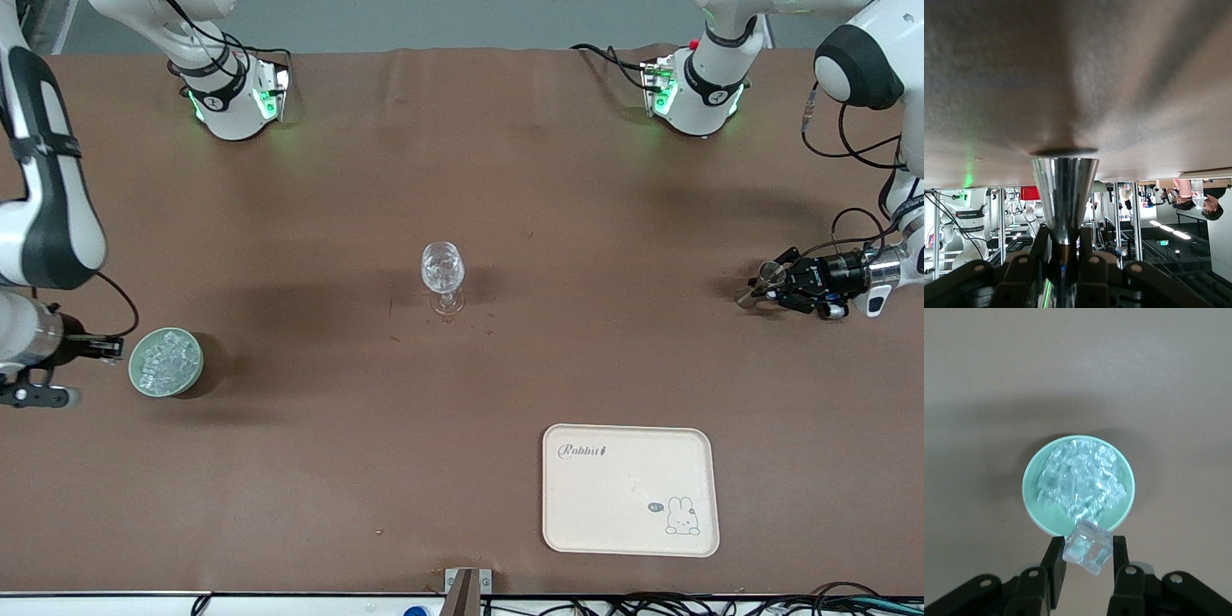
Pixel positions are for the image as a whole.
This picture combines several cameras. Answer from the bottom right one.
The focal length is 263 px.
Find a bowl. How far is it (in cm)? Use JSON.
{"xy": [1033, 504], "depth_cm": 32.4}
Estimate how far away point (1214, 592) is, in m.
0.100
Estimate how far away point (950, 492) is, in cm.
35.4
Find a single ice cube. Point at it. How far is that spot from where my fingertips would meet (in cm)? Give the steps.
Where the fingertips would meet: at (1088, 550), depth ~ 16.4 cm
Single ice cube: at (1087, 547), depth ~ 16.7 cm
Ahead = object depth - fingertip depth = 16.7 - 16.4 = 0.3 cm
Right of the fingertips ~ -0.1 cm
Down from the fingertips ~ -0.1 cm
Distance = sqrt(ahead**2 + right**2 + down**2) = sqrt(0.3**2 + (-0.1)**2 + (-0.1)**2) = 0.3 cm
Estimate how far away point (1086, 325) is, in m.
0.316
